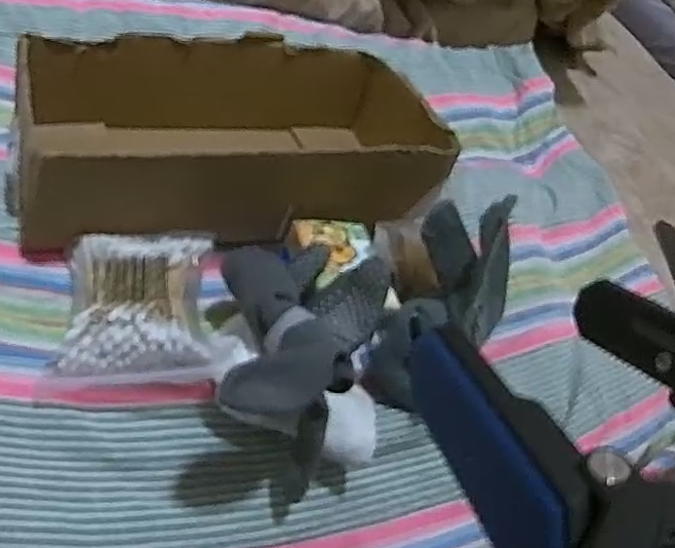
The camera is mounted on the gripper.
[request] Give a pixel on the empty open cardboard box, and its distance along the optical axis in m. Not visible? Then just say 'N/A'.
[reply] <233, 160>, 0.301 m
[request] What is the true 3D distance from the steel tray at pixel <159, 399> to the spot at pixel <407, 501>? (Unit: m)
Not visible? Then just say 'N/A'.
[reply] N/A
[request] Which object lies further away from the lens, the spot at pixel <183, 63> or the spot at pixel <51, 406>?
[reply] The spot at pixel <183, 63>.
